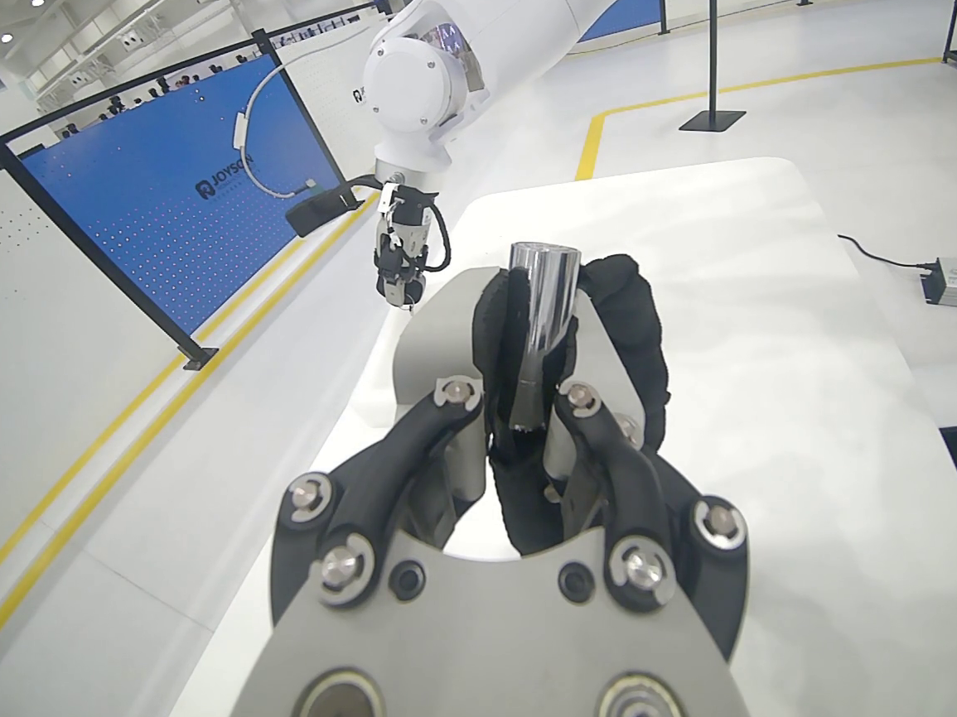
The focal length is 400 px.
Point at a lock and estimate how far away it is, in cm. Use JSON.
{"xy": [543, 323], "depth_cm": 10.4}
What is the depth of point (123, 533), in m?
1.226
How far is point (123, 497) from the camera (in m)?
1.364
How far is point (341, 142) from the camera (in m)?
2.898
